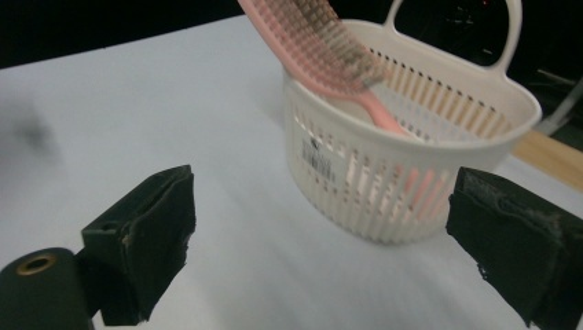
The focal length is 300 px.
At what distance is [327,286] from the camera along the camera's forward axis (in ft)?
0.633

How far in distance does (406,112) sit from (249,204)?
0.151m

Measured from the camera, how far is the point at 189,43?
44.0 cm

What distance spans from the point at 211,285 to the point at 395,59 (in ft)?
0.704

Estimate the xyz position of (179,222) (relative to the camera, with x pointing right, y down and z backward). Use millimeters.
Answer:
(-30, 15, -79)

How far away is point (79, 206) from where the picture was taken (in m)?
0.231

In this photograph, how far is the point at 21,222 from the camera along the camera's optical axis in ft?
0.721

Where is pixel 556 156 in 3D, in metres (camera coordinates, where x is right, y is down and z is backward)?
(0.279, -0.009, -0.312)

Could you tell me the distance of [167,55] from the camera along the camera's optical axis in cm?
41.0

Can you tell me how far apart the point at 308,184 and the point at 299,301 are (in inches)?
3.16

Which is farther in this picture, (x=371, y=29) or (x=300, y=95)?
(x=371, y=29)

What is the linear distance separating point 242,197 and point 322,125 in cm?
10.4

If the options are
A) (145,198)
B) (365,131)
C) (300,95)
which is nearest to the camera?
(145,198)

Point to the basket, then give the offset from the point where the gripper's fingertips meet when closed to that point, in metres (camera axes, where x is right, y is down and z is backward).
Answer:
(414, 171), offset (0.056, -0.003, -0.045)

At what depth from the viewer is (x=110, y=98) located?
0.334 meters

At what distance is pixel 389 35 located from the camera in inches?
9.10

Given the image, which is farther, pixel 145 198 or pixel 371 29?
pixel 371 29

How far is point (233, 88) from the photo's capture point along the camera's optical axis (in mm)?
356
